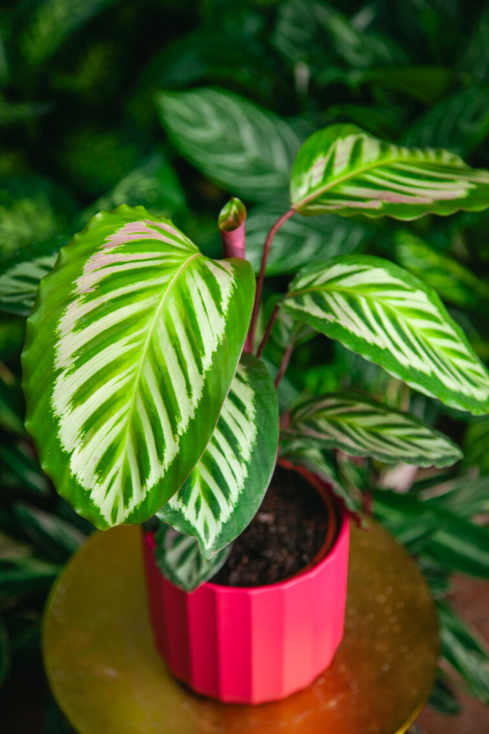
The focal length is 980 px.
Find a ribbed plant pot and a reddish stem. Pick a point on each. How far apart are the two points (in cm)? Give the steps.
Ribbed plant pot: pixel (253, 625), depth ≈ 65.8 cm
Reddish stem: pixel (263, 269), depth ≈ 65.1 cm
Offset in the image plane ≈ 23.8 cm
Depth offset = 65.8 - 65.1 = 0.7 cm
Total distance = sqrt(offset in the image plane^2 + depth offset^2) = sqrt(23.8^2 + 0.7^2) = 23.8 cm
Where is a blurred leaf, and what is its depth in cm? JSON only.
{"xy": [369, 430], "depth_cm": 66.3}
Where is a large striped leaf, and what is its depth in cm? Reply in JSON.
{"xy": [130, 362], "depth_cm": 52.1}
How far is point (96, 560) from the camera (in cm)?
85.9
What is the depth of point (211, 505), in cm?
56.1
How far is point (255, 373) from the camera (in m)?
0.612
